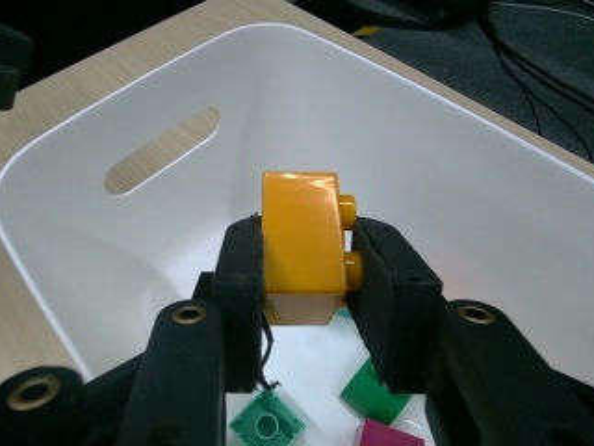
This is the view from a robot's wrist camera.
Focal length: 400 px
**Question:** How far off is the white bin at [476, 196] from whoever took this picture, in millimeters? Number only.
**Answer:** 213

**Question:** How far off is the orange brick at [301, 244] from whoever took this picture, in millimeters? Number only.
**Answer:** 94

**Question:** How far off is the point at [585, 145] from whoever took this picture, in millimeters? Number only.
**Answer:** 1314

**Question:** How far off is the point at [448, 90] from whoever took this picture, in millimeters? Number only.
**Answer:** 424

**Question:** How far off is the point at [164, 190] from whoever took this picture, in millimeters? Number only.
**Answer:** 256

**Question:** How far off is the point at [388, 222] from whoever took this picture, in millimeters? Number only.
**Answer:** 276

